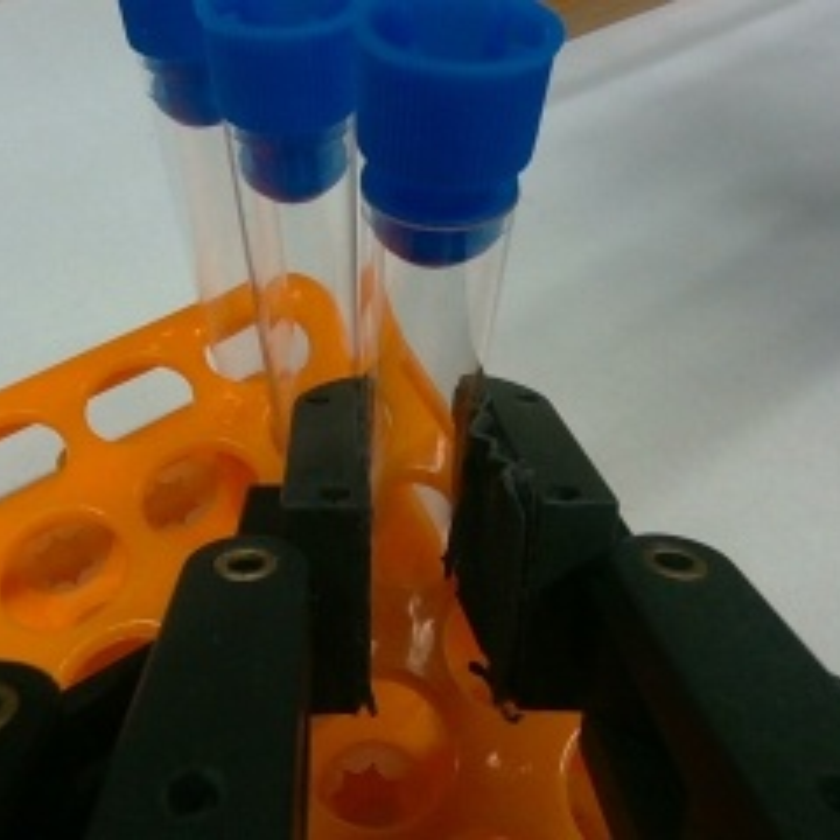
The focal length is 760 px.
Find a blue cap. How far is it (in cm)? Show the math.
Position in the image: (470, 99)
Edge pixels: (358, 133), (537, 133)
Size in the image = 537 - 358 = 179 px
Actual size: about 1.2 cm
Distance = focal length * actual size / size in the image = 760 * 1.2 / 179 = 5.1 cm
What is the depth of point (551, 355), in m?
0.198
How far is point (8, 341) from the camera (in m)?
0.205
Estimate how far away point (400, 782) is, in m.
0.079
